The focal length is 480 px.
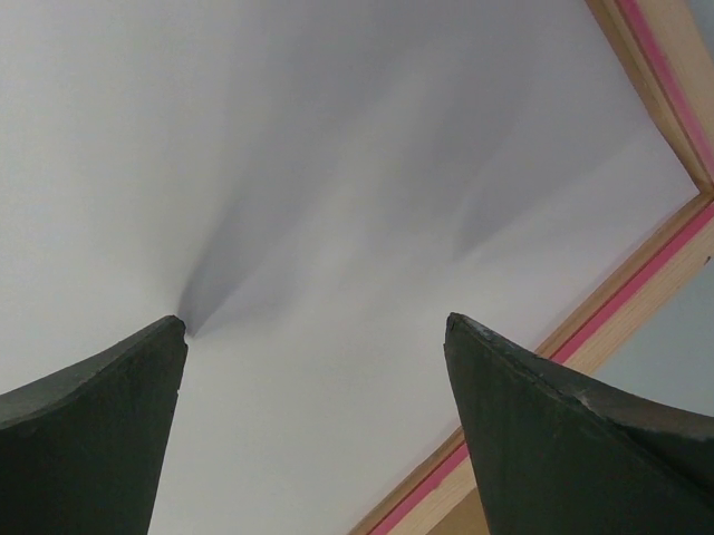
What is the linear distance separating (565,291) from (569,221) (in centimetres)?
2.8

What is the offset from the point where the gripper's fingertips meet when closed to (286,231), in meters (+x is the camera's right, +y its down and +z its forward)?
(-0.009, -0.029, 0.004)

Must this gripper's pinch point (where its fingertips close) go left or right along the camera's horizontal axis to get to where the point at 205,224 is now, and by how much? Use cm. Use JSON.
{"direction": "left", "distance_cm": 3.3}

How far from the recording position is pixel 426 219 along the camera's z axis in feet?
0.548

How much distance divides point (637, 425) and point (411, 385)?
0.388ft

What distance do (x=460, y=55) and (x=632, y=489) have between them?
0.434 feet

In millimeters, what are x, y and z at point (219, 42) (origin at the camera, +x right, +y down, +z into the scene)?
(-39, -64, 132)

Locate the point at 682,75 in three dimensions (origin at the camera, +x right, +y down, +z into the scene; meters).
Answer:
(0.104, -0.062, 0.163)

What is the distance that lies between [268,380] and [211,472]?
0.132 ft

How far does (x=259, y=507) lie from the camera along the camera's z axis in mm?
177

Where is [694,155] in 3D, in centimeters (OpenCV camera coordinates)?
(11.9, -4.0, 18.0)

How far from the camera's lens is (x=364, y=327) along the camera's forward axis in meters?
0.171

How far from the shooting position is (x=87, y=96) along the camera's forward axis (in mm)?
125

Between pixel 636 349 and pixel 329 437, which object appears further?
pixel 636 349

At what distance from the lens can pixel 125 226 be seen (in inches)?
5.40

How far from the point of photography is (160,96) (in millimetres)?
131

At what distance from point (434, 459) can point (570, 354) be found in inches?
2.59

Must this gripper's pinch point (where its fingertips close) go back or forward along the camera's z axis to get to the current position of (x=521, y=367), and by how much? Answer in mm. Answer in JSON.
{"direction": "back", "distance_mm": 47}

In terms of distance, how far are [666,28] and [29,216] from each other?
0.201 meters

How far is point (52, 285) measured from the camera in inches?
5.31

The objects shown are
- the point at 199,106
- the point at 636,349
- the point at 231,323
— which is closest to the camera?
the point at 199,106

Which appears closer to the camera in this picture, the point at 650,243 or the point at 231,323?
the point at 231,323

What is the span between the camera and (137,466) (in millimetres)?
105

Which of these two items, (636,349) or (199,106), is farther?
(636,349)

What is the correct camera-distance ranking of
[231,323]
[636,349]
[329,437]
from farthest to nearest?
[636,349], [329,437], [231,323]

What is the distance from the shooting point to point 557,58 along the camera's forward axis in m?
0.166

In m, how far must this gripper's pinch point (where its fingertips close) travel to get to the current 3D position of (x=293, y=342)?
0.019
